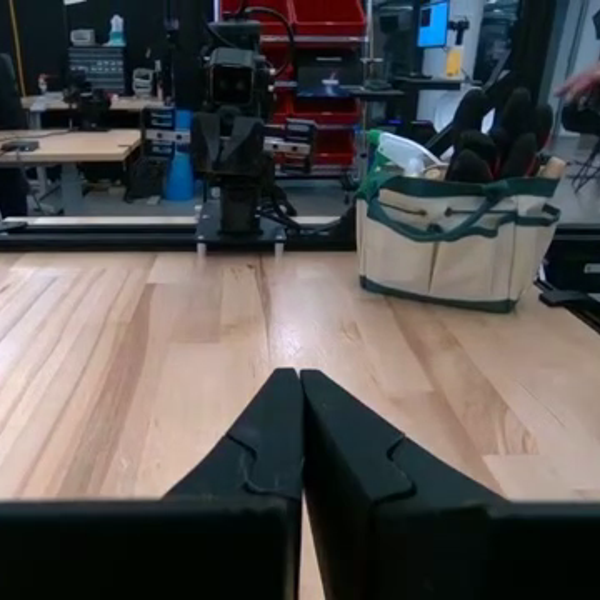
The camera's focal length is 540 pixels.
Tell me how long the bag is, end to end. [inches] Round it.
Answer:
8
